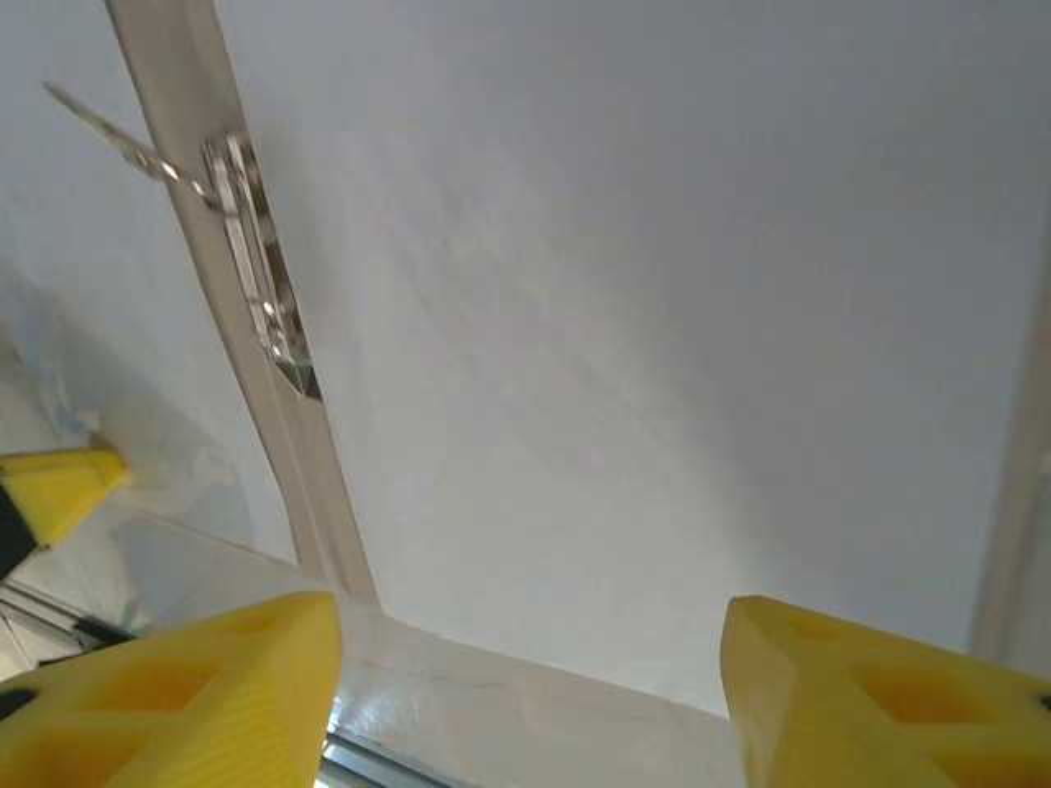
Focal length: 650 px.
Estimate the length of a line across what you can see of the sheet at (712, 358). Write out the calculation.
Actual size: about 21.4 cm
Edges: (316, 358), (1022, 358)
Size in pixels = 1022 - 316 = 706 px
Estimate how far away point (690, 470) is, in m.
0.185
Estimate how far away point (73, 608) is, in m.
0.561
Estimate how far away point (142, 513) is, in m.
0.397
